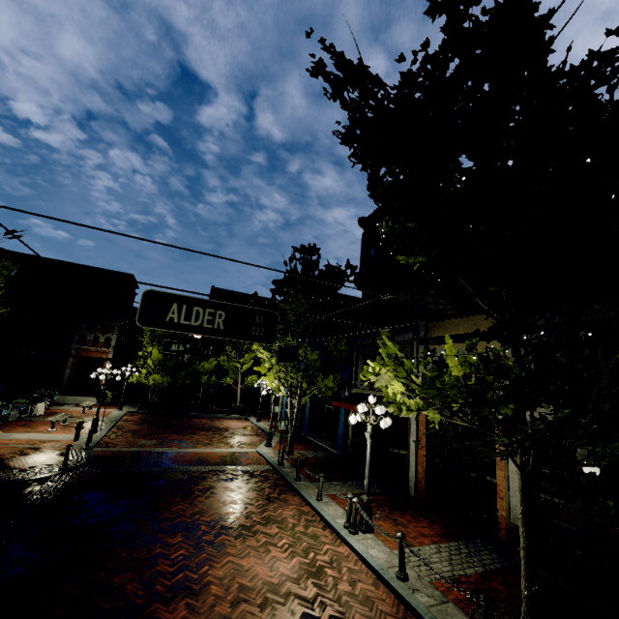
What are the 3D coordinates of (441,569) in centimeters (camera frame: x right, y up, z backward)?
(308, -606, -723)

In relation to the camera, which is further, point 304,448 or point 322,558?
point 304,448

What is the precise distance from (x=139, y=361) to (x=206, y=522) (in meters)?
20.3

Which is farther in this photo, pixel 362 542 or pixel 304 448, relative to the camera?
pixel 304 448

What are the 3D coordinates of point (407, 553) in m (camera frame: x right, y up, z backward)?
(2.46, -6.12, -7.75)

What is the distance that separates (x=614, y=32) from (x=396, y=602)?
9648 mm

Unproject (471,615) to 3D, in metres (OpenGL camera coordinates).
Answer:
(3.03, -5.73, -5.79)

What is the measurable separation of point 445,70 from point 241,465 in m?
15.1

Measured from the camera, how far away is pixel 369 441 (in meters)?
9.20

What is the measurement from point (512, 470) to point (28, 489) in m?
14.5

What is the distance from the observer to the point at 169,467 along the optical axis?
42.0ft

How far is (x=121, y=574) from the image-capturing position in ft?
20.2

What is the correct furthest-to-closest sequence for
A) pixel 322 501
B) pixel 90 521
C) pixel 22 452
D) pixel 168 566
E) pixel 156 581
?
1. pixel 22 452
2. pixel 322 501
3. pixel 90 521
4. pixel 168 566
5. pixel 156 581

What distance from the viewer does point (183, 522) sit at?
27.7 feet

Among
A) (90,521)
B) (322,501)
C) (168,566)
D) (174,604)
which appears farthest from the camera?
(322,501)

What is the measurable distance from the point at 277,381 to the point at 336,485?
23.8 ft

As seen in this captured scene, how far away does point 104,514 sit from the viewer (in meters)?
8.48

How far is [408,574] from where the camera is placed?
22.7 feet

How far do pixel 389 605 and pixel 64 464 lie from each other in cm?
1169

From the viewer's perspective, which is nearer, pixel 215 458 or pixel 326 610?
pixel 326 610

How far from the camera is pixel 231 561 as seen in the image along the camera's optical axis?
22.8 feet

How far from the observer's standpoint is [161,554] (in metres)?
6.94

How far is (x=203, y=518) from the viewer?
8.77m
